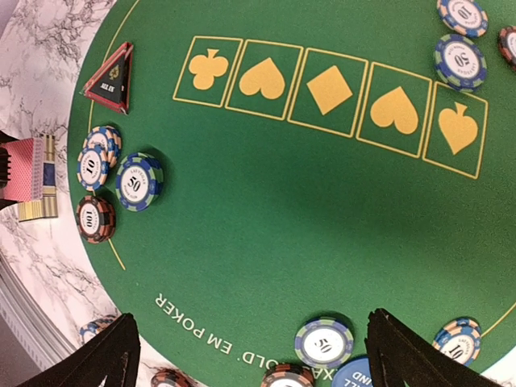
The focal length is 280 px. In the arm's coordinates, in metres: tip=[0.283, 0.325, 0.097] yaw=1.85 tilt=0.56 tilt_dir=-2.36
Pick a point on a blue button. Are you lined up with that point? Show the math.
Blue button: pixel (359, 375)
Spot straight below the gripper: (290, 274)
Gap right in the image ≈ 0.052 m
Gap up in the image ≈ -0.075 m
Image right, in the arm's axes = (cos(yaw), sin(yaw)) = (cos(1.85), sin(1.85)) = (-0.276, 0.961)
Image up, in the arm's axes = (-sin(yaw), cos(yaw)) = (-0.961, -0.276)
Move = gap right × image right + gap up × image up = 0.052 × (-0.276, 0.961) + (-0.075) × (-0.961, -0.276) = (0.058, 0.071) m
New position = tip + move = (0.283, 0.325) + (0.058, 0.071) = (0.341, 0.396) m
Length of the move = √(0.058² + 0.071²) = 0.092 m
Lined up (within 0.02 m)? 0.092 ≥ 0.02, so no
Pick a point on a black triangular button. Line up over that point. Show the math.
Black triangular button: pixel (111, 78)
Spot straight below the gripper: (290, 274)
Gap right in the image ≈ -0.150 m
Gap up in the image ≈ 0.158 m
Image right, in the arm's axes = (cos(yaw), sin(yaw)) = (cos(1.85), sin(1.85)) = (-0.276, 0.961)
Image up, in the arm's axes = (-sin(yaw), cos(yaw)) = (-0.961, -0.276)
Move = gap right × image right + gap up × image up = -0.150 × (-0.276, 0.961) + 0.158 × (-0.961, -0.276) = (-0.110, -0.188) m
New position = tip + move = (0.283, 0.325) + (-0.110, -0.188) = (0.173, 0.137) m
Length of the move = √((-0.110)² + (-0.188)²) = 0.218 m
Lined up before moving (within 0.02 m)? 0.218 ≥ 0.02, so no
